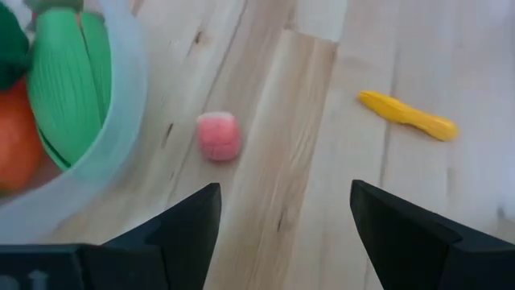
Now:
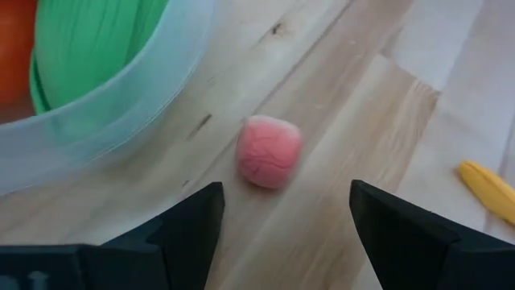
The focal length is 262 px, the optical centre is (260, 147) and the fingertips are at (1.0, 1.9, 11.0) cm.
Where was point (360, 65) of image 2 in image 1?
[271, 43]
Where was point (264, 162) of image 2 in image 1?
[216, 145]
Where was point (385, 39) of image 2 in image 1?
[286, 14]
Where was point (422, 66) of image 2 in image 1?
[320, 27]
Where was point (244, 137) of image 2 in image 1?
[198, 132]
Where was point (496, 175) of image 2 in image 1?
[386, 93]
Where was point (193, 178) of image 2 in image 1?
[175, 170]
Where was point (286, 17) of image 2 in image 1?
[203, 24]
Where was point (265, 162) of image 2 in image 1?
[217, 144]
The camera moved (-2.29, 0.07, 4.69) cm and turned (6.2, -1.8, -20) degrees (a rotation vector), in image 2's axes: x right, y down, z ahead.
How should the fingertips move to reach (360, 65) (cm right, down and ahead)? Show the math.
In image 1: (271, 43)
Lens distortion: small
Without the rotation = (271, 43) rotated by (-6.2, 1.8, 20) degrees = (308, 85)
Disparity in x = 308 - 360 = -52 px
Pixels from centre = 308 - 260 = 48 px
Depth = (focal length * move right - pixels from centre * move ahead) / disparity = (262 * (-2.29) - 48 * 4.69) / (-52) = (-599.98 - 225.12) / (-52) = -825.1 / (-52) = 15.9 cm
Right of the camera = (x - centre x) * depth / focal length = (360 - 260) * 15.9 / 262 = 6.1 cm
Down from the camera = (y - centre y) * depth / focal length = (65 - 147) * 15.9 / 262 = -5.0 cm
From the fingertips = (right, down, depth) - fingertips = (6.1, -5.0, 15.9) - (1.0, 1.9, 11.0) = (5.1, -6.9, 4.9) cm
Between the fingers? no
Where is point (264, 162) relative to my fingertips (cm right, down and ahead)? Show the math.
In image 1: (216, 145)
Lens distortion: small
Without the rotation = (216, 145) rotated by (-6.2, 1.8, 20) degrees = (223, 159)
Disparity in x = 223 - 264 = -41 px
Pixels from centre = 223 - 260 = -37 px
Depth = (focal length * move right - pixels from centre * move ahead) / disparity = (262 * (-2.29) - (-37) * 4.69) / (-41) = (-599.98 - (-173.53)) / (-41) = -426.45 / (-41) = 10.4 cm
Right of the camera = (x - centre x) * depth / focal length = (264 - 260) * 10.4 / 262 = 0.2 cm
Down from the camera = (y - centre y) * depth / focal length = (162 - 147) * 10.4 / 262 = 0.6 cm
From the fingertips = (right, down, depth) - fingertips = (0.2, 0.6, 10.4) - (1.0, 1.9, 11.0) = (-0.8, -1.3, -0.6) cm
Between the fingers? maybe
